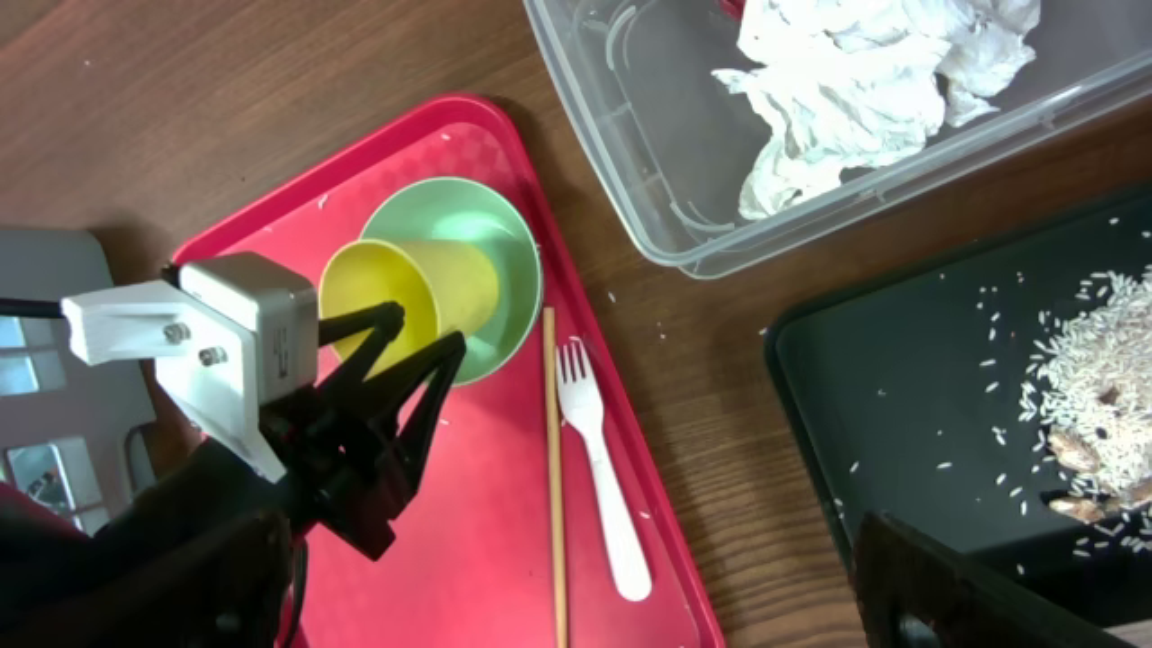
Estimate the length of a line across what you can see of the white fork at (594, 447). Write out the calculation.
Real span ≈ 15.9 cm
Opposite edges: (564, 346), (639, 600)
Apparent span = √((639 - 564)² + (600 - 346)²) = 265 px
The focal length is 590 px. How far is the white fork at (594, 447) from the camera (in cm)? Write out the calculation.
Distance from the camera = focal length × real span / apparent span = 590 × 15.9 / 265 = 35.4 cm
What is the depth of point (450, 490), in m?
0.384
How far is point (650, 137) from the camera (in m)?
0.348
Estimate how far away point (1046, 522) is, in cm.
30.1
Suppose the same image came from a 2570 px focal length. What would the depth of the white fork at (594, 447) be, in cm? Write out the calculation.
Distance from the camera = focal length × real span / apparent span = 2570 × 15.9 / 265 = 154.2 cm
